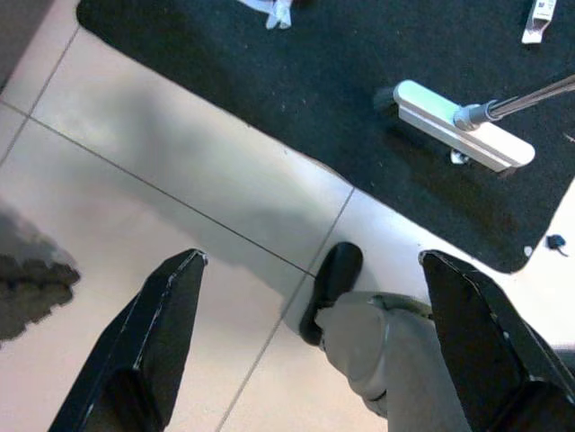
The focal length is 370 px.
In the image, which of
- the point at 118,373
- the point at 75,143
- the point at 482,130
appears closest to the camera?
the point at 118,373

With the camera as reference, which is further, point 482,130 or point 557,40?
point 557,40

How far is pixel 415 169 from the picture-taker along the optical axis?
66.3 centimetres

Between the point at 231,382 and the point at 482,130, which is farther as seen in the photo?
the point at 231,382

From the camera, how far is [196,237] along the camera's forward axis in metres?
0.66

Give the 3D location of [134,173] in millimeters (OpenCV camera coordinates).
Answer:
(-279, -70, 651)

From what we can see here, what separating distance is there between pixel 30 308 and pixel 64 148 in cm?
28.0

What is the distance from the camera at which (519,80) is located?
679 mm

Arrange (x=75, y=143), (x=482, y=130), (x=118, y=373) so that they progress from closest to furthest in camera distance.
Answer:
(x=118, y=373), (x=482, y=130), (x=75, y=143)

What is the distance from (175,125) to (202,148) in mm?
62

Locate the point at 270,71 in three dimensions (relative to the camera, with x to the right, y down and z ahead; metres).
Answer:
(-0.035, -0.251, 0.651)

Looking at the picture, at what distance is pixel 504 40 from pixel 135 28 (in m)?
0.67

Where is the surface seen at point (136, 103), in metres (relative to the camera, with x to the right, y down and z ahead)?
(-0.274, -0.194, 0.647)

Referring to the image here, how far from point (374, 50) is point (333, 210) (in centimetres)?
29.7

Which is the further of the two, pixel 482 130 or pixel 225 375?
pixel 225 375

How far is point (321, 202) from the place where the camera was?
67.0 cm

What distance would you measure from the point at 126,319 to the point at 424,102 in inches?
21.09

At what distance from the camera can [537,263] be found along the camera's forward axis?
684 mm

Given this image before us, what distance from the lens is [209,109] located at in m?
0.65

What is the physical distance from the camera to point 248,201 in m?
0.66

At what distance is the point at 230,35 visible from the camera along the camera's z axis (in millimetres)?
647

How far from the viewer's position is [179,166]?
25.79 inches

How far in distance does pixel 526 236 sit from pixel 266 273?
49.1 centimetres
